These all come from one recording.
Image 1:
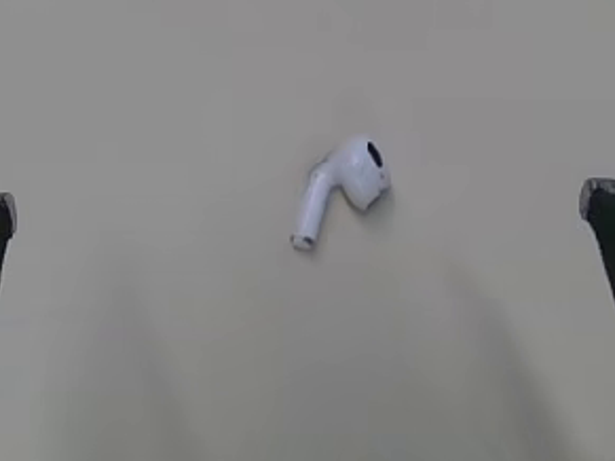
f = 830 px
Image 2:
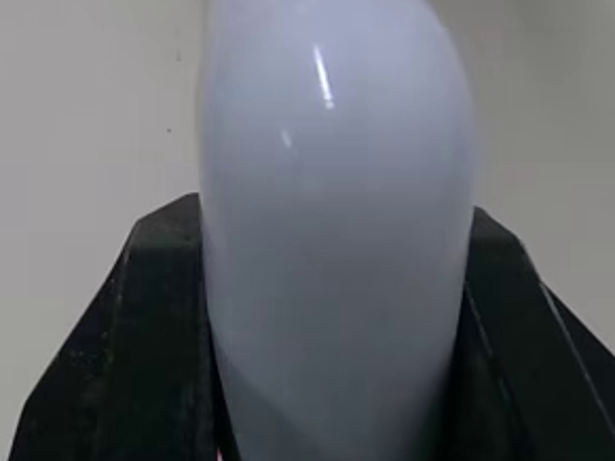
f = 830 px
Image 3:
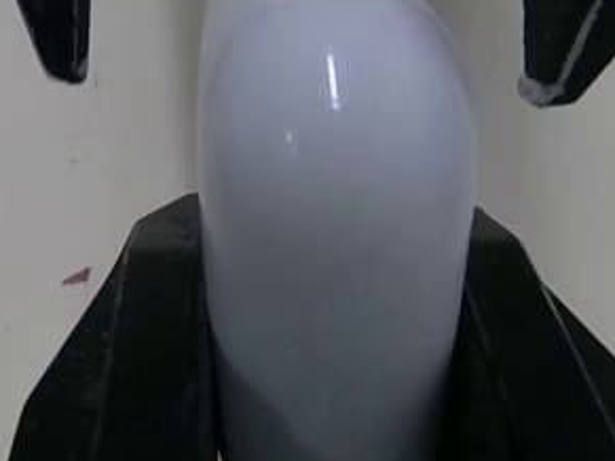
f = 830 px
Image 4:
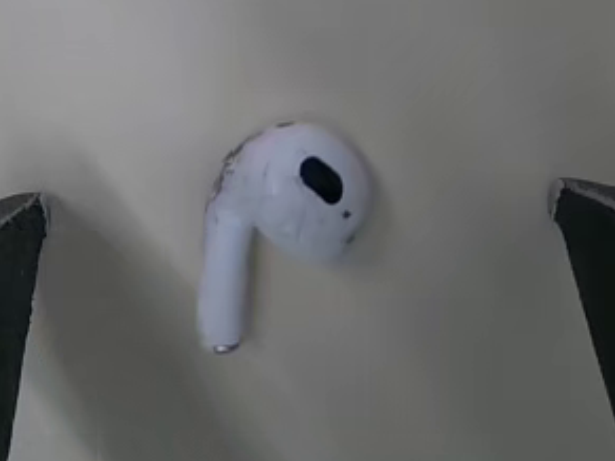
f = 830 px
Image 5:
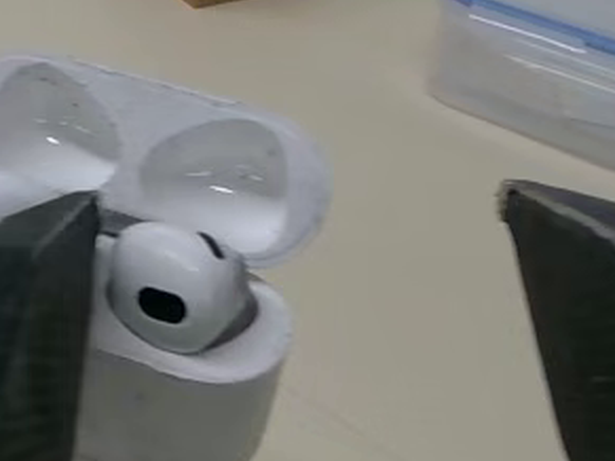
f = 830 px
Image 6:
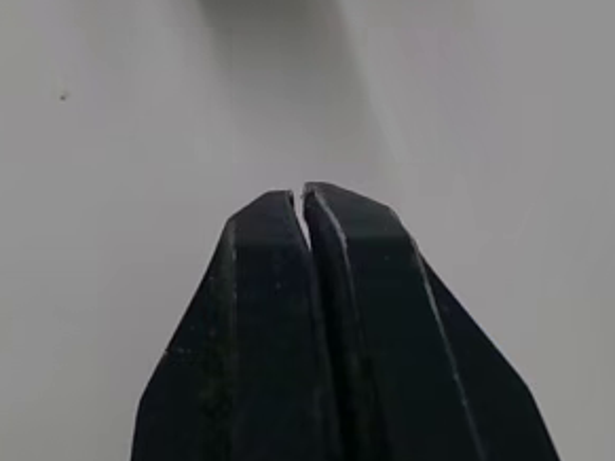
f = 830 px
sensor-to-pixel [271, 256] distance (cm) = 7.5
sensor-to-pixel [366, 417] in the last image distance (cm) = 6.5
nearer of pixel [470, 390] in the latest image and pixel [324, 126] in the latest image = pixel [470, 390] in the latest image
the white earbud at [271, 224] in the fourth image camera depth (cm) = 10.0
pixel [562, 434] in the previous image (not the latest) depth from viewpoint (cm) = 9.2
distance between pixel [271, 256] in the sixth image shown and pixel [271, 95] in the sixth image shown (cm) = 15.8
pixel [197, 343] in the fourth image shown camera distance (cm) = 10.8
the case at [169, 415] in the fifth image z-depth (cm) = 9.9
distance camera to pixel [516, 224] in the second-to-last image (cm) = 10.1
